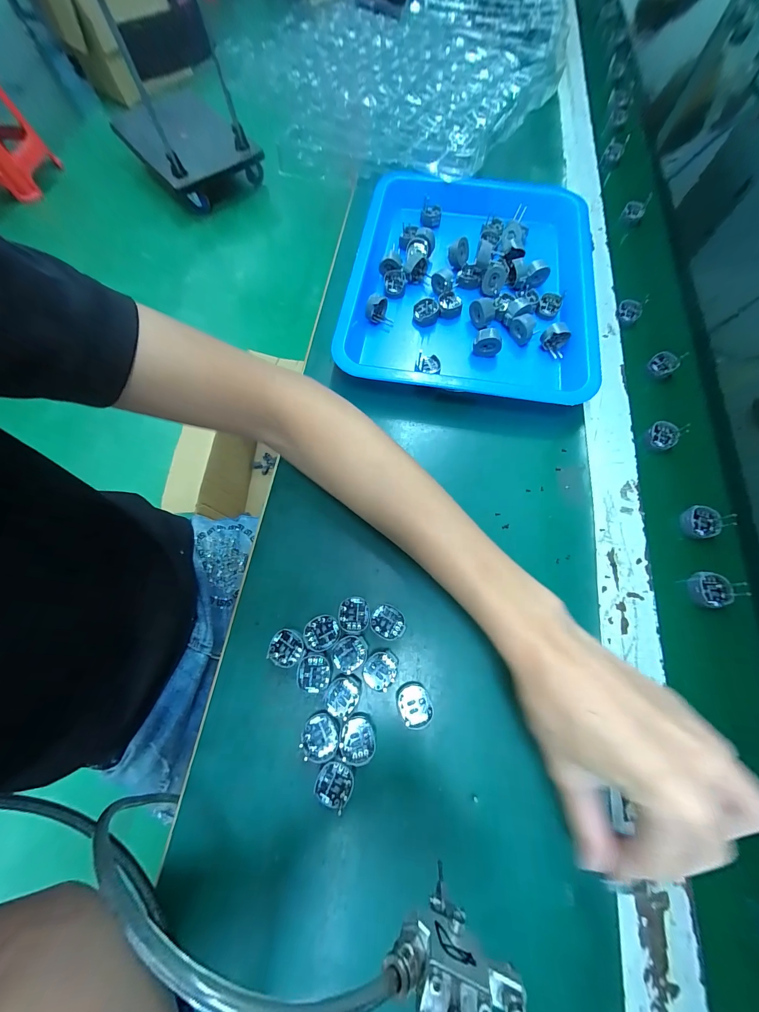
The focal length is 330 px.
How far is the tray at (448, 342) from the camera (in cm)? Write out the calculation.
Endpoints: (332, 337), (599, 336)
True size ≈ 30.9 cm
Apparent size = √((599 - 332)² + (337 - 336)²) = 267 px
Distance from the camera = focal length × true size / apparent size = 330 × 30.9 / 267 = 38.2 cm
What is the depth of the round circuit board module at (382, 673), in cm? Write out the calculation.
Endpoints: (380, 649), (380, 692)
True size ≈ 3.2 cm
Apparent size = 692 - 649 = 43 px
Distance from the camera = focal length × true size / apparent size = 330 × 3.2 / 43 = 24.6 cm
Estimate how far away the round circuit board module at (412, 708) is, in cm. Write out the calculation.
Endpoints: (414, 682), (414, 729)
True size ≈ 3.5 cm
Apparent size = 729 - 682 = 47 px
Distance from the camera = focal length × true size / apparent size = 330 × 3.5 / 47 = 24.6 cm
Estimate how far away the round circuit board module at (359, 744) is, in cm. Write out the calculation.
Endpoints: (357, 714), (357, 767)
True size ≈ 3.8 cm
Apparent size = 767 - 714 = 53 px
Distance from the camera = focal length × true size / apparent size = 330 × 3.8 / 53 = 23.7 cm
